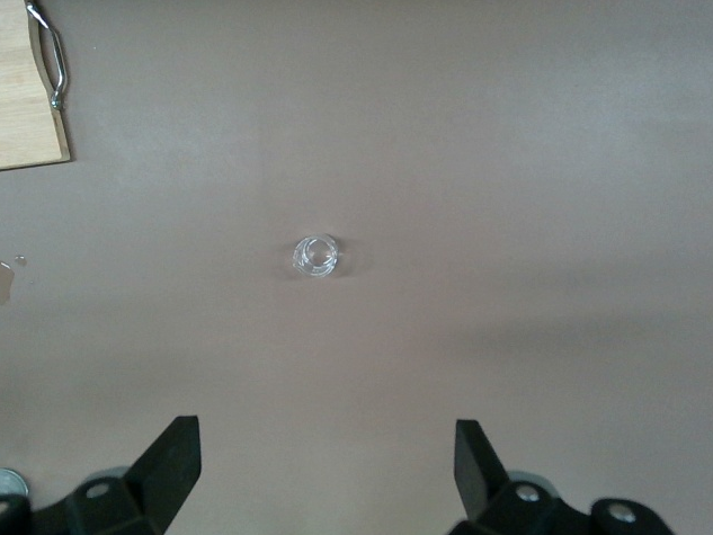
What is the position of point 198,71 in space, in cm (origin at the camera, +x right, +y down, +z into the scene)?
(-18.9, -23.5, 52.2)

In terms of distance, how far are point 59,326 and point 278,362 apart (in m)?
0.301

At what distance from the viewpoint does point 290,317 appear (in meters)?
0.574

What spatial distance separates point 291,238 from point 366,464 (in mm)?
334

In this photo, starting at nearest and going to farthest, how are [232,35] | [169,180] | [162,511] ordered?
[162,511] < [232,35] < [169,180]

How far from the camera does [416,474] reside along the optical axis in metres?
0.611

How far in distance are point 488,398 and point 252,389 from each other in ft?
1.050

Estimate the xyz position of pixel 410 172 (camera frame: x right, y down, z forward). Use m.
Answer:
(0.066, -0.116, 0.536)

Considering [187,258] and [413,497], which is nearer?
[187,258]

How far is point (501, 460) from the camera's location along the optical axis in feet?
1.972

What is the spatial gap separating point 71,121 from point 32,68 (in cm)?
6.5

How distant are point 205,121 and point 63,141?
0.178 m

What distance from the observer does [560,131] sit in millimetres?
521

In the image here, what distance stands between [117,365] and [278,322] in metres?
0.234

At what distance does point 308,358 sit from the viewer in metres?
0.584

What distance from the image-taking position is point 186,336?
1.914ft

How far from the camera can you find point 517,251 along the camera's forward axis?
54.9cm

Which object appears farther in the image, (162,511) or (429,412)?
(429,412)

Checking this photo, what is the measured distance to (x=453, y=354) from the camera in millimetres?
576

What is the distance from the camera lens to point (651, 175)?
0.526 meters

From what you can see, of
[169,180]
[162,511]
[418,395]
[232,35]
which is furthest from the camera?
[418,395]

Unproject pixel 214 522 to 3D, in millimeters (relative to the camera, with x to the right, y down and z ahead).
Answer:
(-209, 375, 635)

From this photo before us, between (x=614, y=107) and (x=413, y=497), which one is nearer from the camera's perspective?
(x=614, y=107)
